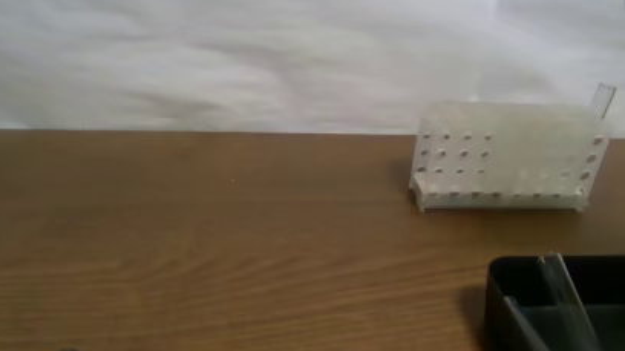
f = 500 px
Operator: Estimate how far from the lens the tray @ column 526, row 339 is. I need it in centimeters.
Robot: Looks like 28.7 cm.
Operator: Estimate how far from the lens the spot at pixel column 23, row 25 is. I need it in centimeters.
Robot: Looks like 56.2 cm.
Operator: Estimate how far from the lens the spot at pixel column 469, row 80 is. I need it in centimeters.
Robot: Looks like 63.1 cm.
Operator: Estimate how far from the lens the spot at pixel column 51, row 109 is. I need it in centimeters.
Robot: Looks like 60.7 cm.
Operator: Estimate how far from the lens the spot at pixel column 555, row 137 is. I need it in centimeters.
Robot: Looks like 46.8 cm.
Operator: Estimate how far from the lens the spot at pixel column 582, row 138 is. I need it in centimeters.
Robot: Looks like 47.0 cm.
